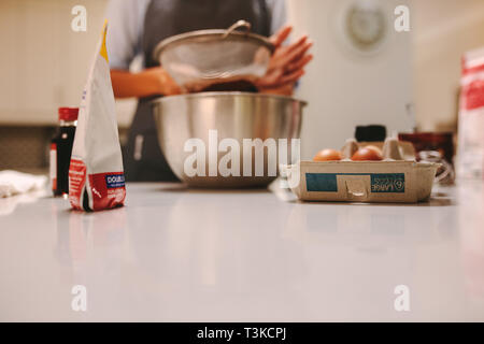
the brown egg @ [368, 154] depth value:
59.9 cm
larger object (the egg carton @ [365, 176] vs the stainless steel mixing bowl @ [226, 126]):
the stainless steel mixing bowl
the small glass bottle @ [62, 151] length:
11.1 cm
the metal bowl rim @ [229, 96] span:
21.4 cm
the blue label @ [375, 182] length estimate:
11.3 cm
